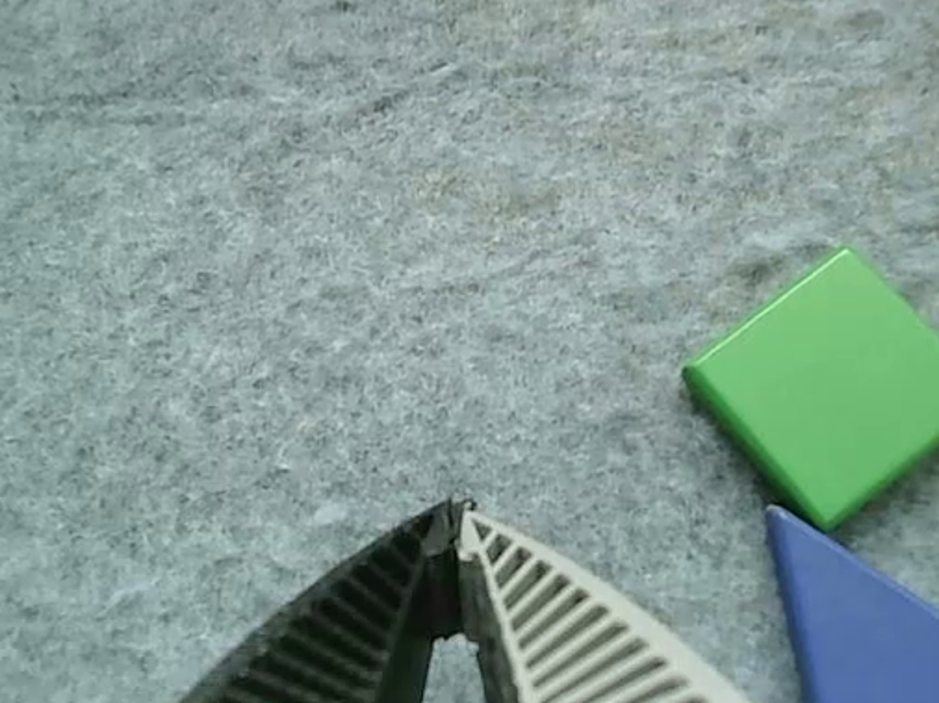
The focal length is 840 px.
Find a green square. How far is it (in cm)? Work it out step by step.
Pixel: (837, 386)
Opposite edges: (750, 454), (920, 319)
Span in pixels = √((920 - 750)² + (454 - 319)²) = 217 px
Real span ≈ 3.5 cm
Distance from the camera = focal length · real span / span in pixels = 840 · 3.5 / 217 = 13.5 cm
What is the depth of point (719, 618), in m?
0.14
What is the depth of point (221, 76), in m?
0.18
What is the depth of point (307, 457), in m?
0.16
